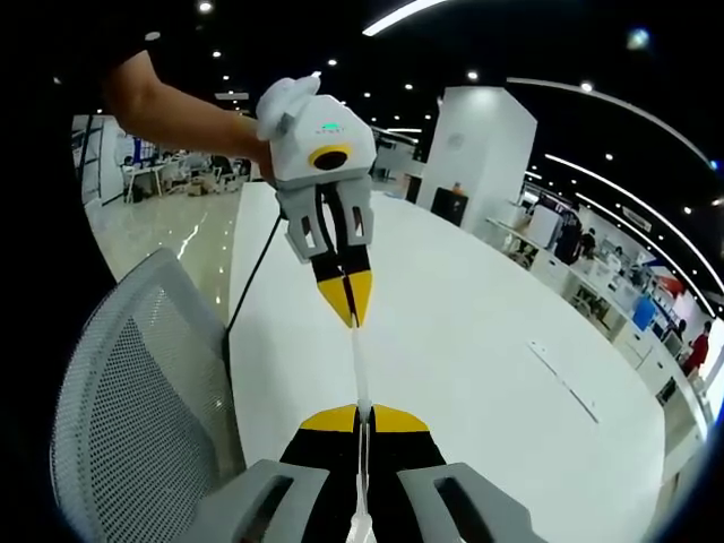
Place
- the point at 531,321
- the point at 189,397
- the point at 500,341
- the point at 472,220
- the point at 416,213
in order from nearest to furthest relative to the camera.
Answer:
the point at 189,397, the point at 500,341, the point at 531,321, the point at 416,213, the point at 472,220

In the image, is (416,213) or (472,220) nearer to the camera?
(416,213)

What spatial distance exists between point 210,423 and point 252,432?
0.166 ft

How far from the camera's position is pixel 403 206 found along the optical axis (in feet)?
4.975

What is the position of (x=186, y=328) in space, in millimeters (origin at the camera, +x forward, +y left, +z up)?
(241, 224, -49)

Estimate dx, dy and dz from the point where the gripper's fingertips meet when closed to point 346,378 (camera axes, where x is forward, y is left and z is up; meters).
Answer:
(0.178, 0.032, -0.063)

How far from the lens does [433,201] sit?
2.692 metres

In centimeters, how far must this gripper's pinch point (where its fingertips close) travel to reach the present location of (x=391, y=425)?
4.7

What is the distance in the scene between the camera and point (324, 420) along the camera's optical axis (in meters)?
0.083

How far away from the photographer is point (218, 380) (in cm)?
25.5

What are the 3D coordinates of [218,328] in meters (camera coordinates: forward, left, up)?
(0.316, 0.220, -0.059)

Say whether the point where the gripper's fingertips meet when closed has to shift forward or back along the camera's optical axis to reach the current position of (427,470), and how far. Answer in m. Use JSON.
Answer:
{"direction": "back", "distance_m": 0.075}

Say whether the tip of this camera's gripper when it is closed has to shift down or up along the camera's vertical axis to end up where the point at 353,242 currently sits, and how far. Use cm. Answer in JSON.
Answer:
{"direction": "up", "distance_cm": 9.8}

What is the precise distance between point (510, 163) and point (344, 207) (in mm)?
3197

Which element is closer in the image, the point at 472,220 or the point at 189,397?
the point at 189,397

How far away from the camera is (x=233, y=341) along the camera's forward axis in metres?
0.311

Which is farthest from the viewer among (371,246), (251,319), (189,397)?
(371,246)

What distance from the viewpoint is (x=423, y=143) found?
3347 mm

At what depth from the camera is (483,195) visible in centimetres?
237.1

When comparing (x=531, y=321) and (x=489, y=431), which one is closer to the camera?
(x=489, y=431)

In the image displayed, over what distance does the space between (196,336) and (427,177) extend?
10.904 ft

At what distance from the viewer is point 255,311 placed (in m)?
0.376

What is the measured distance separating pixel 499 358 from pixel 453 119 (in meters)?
3.206

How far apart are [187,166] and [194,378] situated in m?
5.512

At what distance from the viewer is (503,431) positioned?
0.258 metres

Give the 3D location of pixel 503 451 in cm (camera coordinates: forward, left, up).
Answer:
(22.8, -19.3, -22.1)

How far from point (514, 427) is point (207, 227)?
12.000 ft
